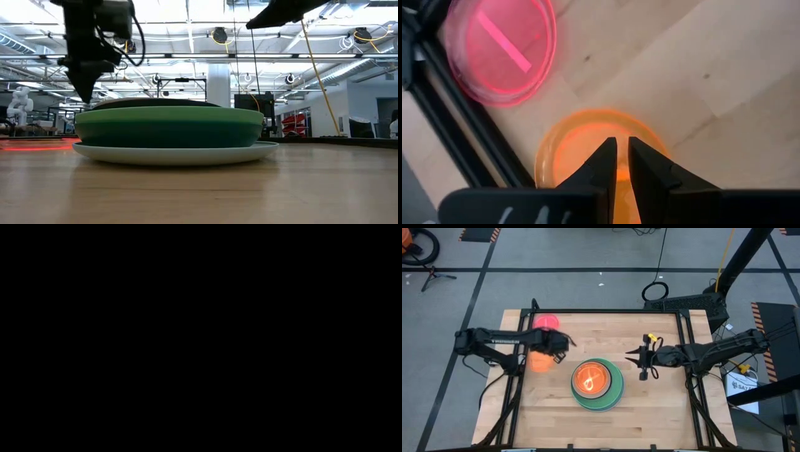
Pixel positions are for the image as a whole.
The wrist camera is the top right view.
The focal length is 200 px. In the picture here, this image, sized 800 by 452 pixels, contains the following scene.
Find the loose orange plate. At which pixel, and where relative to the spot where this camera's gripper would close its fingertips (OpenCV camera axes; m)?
(589, 143), offset (-0.025, 0.014, 0.115)

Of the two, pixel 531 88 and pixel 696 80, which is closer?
pixel 696 80

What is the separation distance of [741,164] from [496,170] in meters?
0.284

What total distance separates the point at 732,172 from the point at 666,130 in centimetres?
6.9

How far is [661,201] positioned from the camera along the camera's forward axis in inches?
2.46

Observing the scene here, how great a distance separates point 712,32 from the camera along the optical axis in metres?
0.180

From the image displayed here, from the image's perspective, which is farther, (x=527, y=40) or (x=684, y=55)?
(x=527, y=40)

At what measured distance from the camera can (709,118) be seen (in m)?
0.186

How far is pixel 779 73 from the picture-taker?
0.167m

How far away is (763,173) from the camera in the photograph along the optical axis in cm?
17.6

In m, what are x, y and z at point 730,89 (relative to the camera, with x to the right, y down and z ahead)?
(0.115, -0.022, 0.179)

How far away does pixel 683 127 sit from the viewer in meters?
0.194

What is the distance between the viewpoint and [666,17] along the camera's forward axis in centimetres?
19.2

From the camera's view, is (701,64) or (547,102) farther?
(547,102)

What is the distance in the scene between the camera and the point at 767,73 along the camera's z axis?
170 millimetres

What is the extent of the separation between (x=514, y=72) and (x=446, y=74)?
102 mm

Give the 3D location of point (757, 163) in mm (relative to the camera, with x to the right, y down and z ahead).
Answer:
(137, 44, 177)

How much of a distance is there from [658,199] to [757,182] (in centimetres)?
16.8
